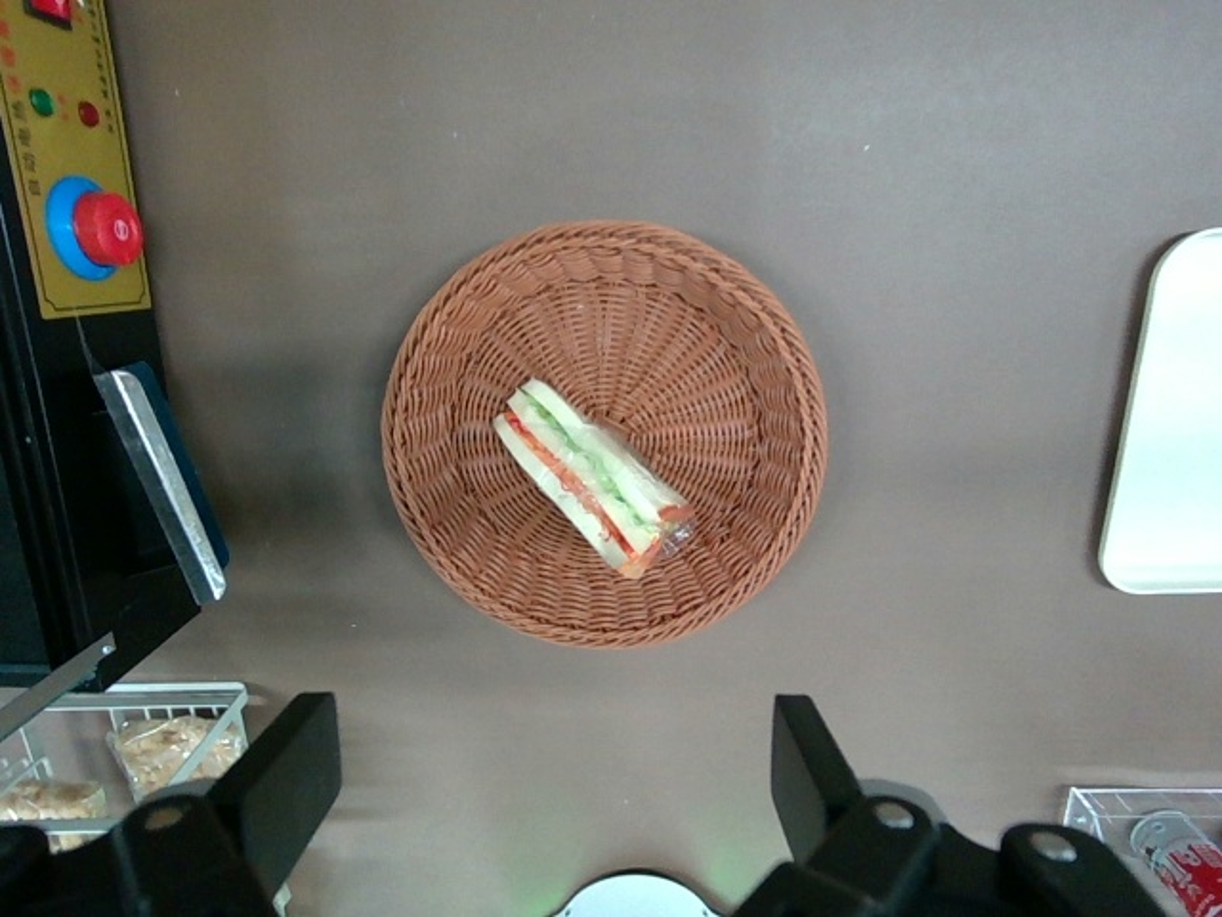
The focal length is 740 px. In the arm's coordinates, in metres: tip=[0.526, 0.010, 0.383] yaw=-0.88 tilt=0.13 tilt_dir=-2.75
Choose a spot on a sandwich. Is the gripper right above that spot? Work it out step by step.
Sandwich: at (592, 478)
Going straight down, the gripper lands at: (615, 393)
Error right in the picture: about -0.012 m
Error up in the picture: about -0.039 m
Picture right, in the arm's axes = (cos(yaw), sin(yaw)) = (cos(-0.88), sin(-0.88)) = (0.637, -0.771)
Picture up, in the arm's axes = (-sin(yaw), cos(yaw)) = (0.771, 0.637)
Move = error right * picture right + error up * picture up = -0.012 * (0.637, -0.771) + (-0.039) * (0.771, 0.637) = (-0.038, -0.016) m
New position = tip + move = (0.526, 0.010) + (-0.038, -0.016) = (0.488, -0.006) m
Length of the move = sqrt((-0.038)^2 + (-0.016)^2) = 0.041 m
Lined up (within 0.02 m)? 0.041 >= 0.02, so no
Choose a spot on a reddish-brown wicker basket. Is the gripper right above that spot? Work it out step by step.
Reddish-brown wicker basket: at (755, 344)
Going straight down, the gripper lands at: (615, 393)
Error right in the picture: about 0.093 m
Error up in the picture: about 0.035 m
Picture right, in the arm's axes = (cos(yaw), sin(yaw)) = (cos(-0.88), sin(-0.88)) = (0.637, -0.771)
Picture up, in the arm's axes = (-sin(yaw), cos(yaw)) = (0.771, 0.637)
Move = error right * picture right + error up * picture up = 0.093 * (0.637, -0.771) + 0.035 * (0.771, 0.637) = (0.086, -0.049) m
New position = tip + move = (0.526, 0.010) + (0.086, -0.049) = (0.612, -0.039) m
Length of the move = sqrt(0.086^2 + (-0.049)^2) = 0.099 m
Lined up (within 0.02 m)? 0.099 >= 0.02, so no
